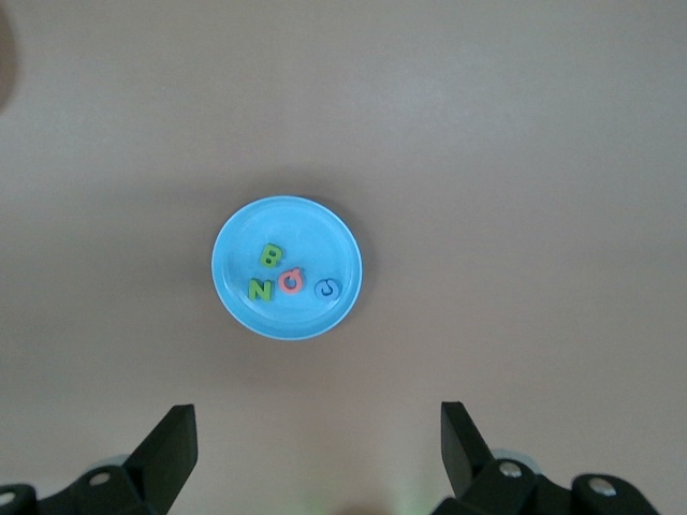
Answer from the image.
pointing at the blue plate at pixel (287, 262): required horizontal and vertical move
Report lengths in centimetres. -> Left: 6.5 cm and up: 0.9 cm
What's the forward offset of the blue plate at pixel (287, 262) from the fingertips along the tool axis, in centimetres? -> 40.5 cm
